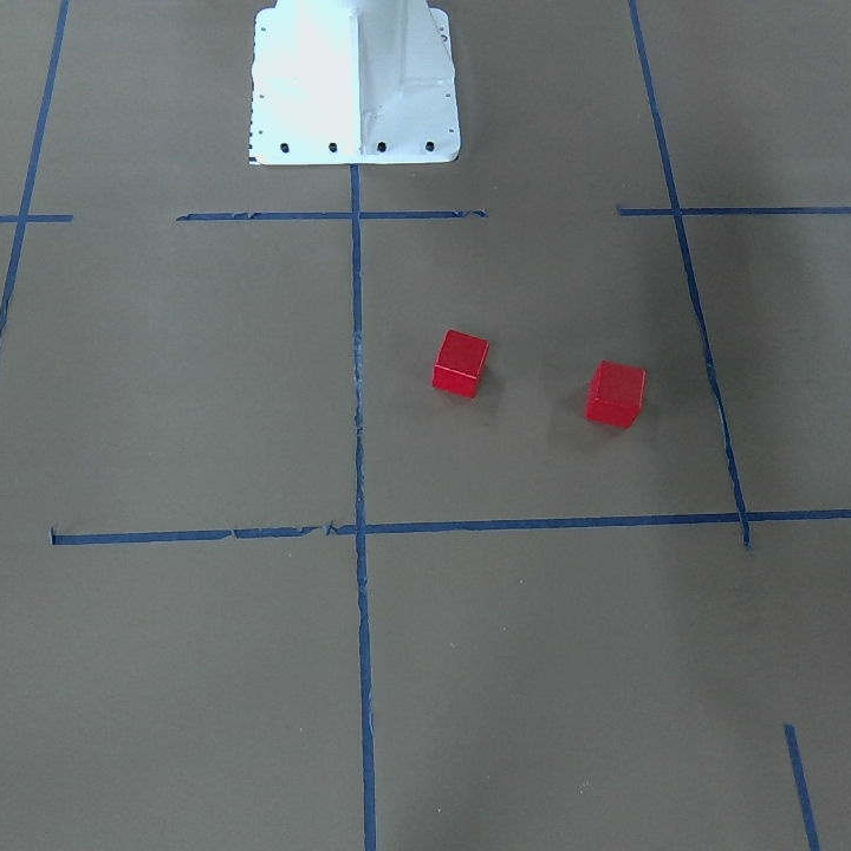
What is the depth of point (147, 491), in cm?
84.5
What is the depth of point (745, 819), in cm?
73.3
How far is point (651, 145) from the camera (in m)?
1.07
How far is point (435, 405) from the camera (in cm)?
89.4
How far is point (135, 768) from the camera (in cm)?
73.6
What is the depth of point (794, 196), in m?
1.04
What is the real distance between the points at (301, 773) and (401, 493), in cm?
28.4
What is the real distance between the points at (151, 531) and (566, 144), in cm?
70.5
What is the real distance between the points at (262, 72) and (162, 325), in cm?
36.9
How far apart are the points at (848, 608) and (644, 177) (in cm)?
56.7
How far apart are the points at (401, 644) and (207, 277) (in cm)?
47.9
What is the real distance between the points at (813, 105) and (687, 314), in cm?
41.1
